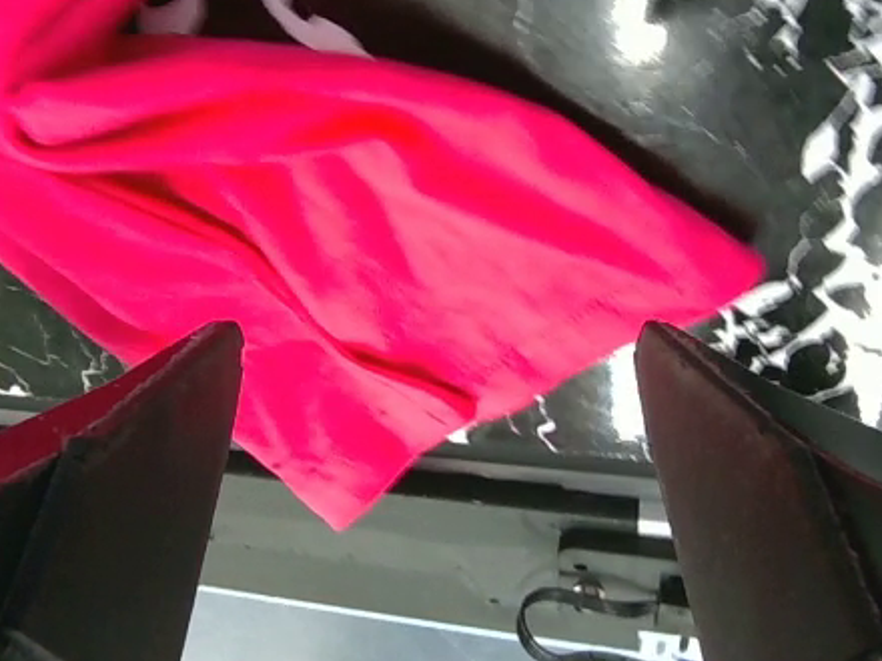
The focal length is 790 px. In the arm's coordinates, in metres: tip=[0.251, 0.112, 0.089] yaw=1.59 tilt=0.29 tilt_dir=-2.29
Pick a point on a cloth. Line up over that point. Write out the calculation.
Cloth: at (425, 251)
Going straight down, the gripper lands at: (494, 149)
Gap right in the image ≈ -0.019 m
Gap up in the image ≈ -0.040 m
Image right, in the arm's axes = (cos(yaw), sin(yaw)) = (cos(1.59), sin(1.59)) = (-0.019, 1.000)
Image up, in the arm's axes = (-sin(yaw), cos(yaw)) = (-1.000, -0.019)
Move = gap right * image right + gap up * image up = -0.019 * (-0.019, 1.000) + (-0.040) * (-1.000, -0.019) = (0.040, -0.018) m
New position = tip + move = (0.251, 0.112) + (0.040, -0.018) = (0.291, 0.094) m
Length of the move = sqrt(0.040^2 + (-0.018)^2) = 0.044 m
Lined up already (within 0.02 m)? 0.044 >= 0.02, so no
